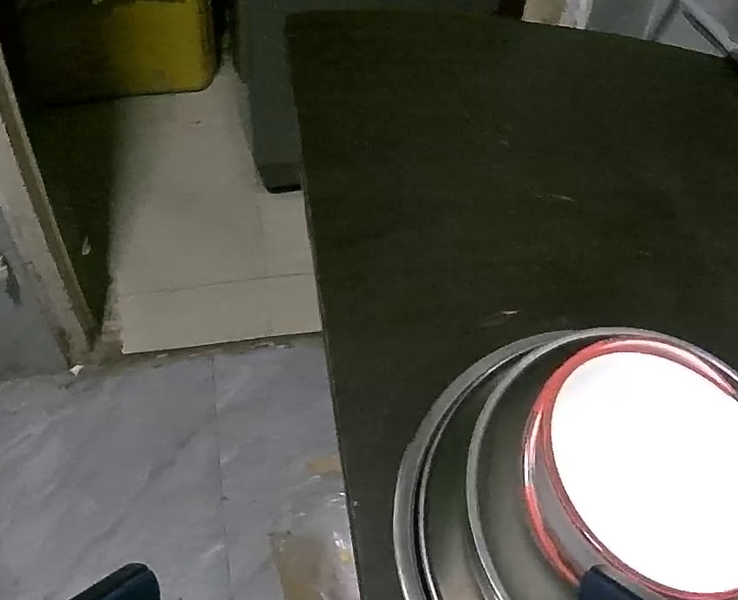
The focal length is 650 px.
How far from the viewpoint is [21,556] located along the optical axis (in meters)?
0.887

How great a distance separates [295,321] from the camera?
1.213m

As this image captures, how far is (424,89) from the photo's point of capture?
0.407 meters

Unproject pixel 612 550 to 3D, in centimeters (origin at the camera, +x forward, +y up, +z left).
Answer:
(14.5, -6.1, -6.2)

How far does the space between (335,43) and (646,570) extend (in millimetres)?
399

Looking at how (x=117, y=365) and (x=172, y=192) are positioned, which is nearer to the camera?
(x=117, y=365)

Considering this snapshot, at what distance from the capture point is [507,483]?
0.176 meters

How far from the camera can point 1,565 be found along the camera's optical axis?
87.2cm

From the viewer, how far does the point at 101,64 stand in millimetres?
1513

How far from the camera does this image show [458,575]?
177mm

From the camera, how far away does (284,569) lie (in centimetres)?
62.4

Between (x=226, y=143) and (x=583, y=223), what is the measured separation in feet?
4.384

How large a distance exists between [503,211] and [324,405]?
819 mm

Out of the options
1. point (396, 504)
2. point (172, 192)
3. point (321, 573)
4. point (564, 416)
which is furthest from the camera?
point (172, 192)

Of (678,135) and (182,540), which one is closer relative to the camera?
(678,135)

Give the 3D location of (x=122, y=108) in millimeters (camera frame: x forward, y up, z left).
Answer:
(1628, 540, 657)

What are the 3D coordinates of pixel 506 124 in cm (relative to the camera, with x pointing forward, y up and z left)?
(38.9, 11.1, -8.4)

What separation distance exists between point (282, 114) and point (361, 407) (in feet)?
3.707

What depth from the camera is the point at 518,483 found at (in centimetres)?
17.4

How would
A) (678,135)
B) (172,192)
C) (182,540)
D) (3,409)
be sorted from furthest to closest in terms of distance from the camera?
(172,192) → (3,409) → (182,540) → (678,135)

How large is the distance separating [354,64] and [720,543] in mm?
366

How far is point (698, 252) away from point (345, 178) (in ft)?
0.655

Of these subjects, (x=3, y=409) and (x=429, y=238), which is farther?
(x=3, y=409)
